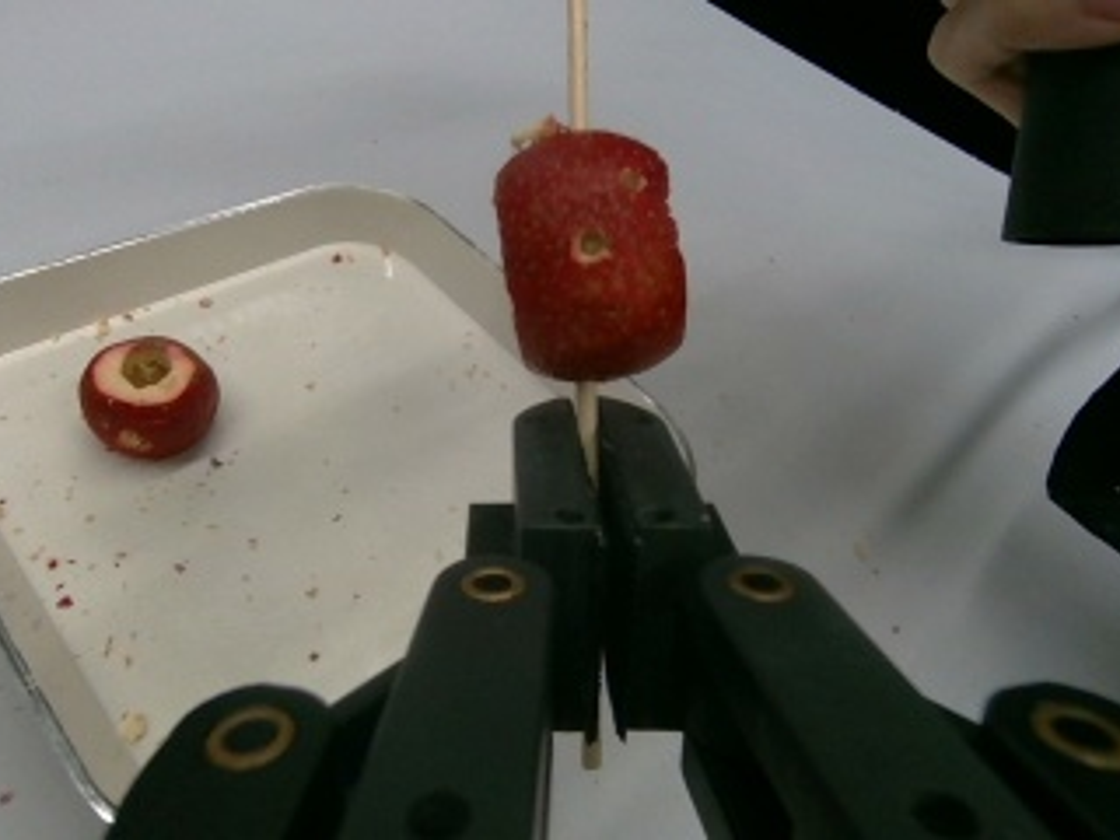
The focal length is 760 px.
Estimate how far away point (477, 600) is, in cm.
6.9
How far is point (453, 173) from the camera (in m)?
0.291
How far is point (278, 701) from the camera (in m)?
0.060
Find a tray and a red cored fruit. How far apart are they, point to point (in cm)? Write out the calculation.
Tray: at (218, 568), depth ≈ 16.5 cm
Red cored fruit: at (152, 390), depth ≈ 17.0 cm
Offset across the image ≈ 4.2 cm
Depth offset = 17.0 − 16.5 = 0.5 cm
Total distance = √(offset across the image² + depth offset²) = √(4.2² + 0.5²) = 4.2 cm
